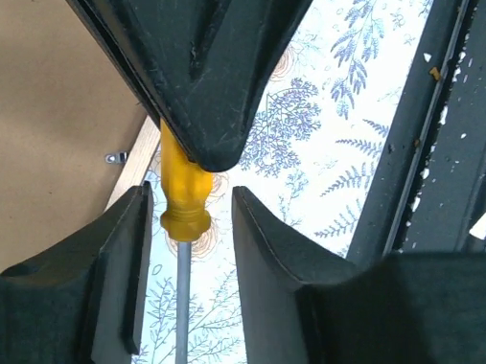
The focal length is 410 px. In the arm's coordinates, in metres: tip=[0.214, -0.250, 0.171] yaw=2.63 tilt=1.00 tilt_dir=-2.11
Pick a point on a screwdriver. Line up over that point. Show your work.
Screwdriver: pixel (185, 179)
Spot straight below the gripper: (191, 190)
Offset right in the picture ≈ -0.003 m
Offset up in the picture ≈ 0.003 m
Picture right, in the arm's axes = (cos(yaw), sin(yaw)) = (cos(2.63), sin(2.63)) = (-0.872, 0.490)
Picture up, in the arm's axes = (-sin(yaw), cos(yaw)) = (-0.490, -0.872)
Move = offset right × picture right + offset up × picture up = -0.003 × (-0.872, 0.490) + 0.003 × (-0.490, -0.872) = (0.001, -0.004) m
Goal = tip + move = (0.214, -0.250) + (0.001, -0.004) = (0.215, -0.254) m
Distance to move = √(0.001² + (-0.004)²) = 0.004 m
Lined up before moving (within 0.02 m)? 0.004 < 0.02, so yes
